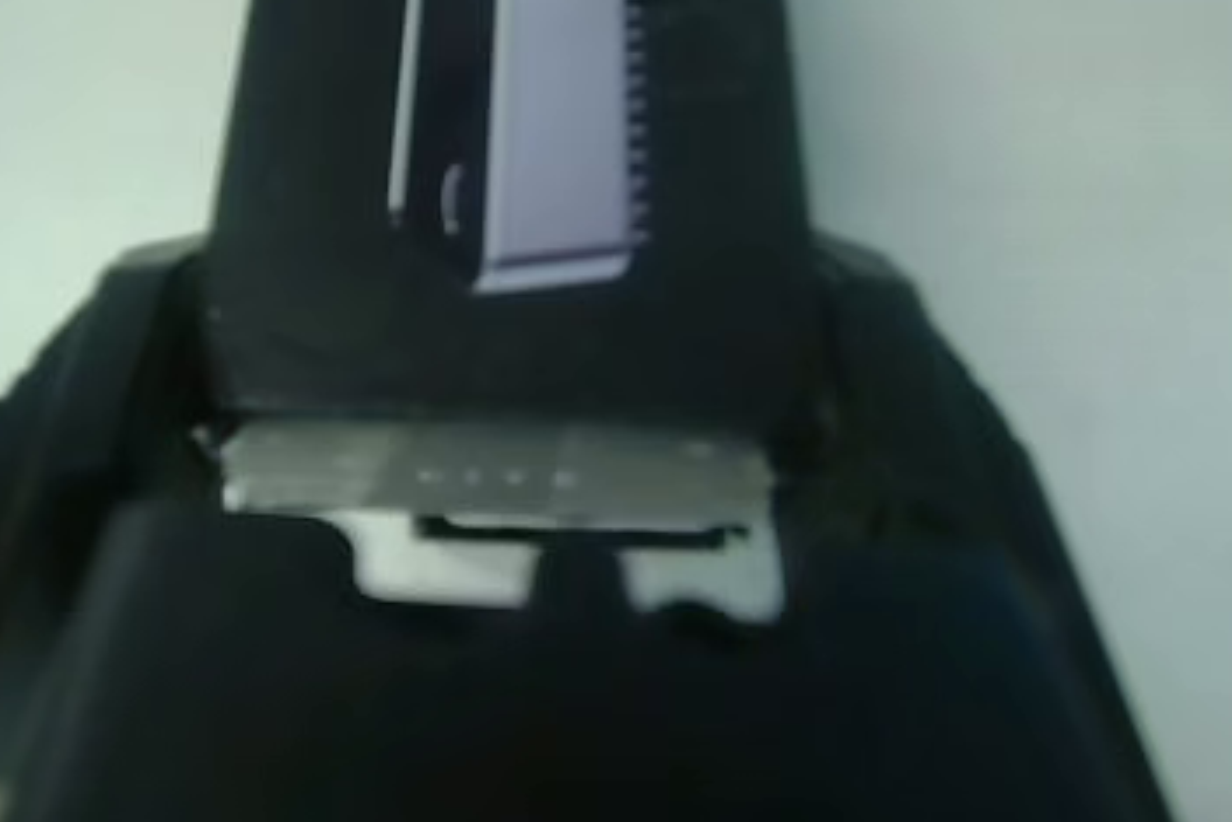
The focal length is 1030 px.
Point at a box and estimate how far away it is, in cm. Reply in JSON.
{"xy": [512, 201], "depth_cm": 9.5}
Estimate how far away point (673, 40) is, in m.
0.101
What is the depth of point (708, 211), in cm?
9.4
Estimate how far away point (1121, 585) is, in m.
0.158
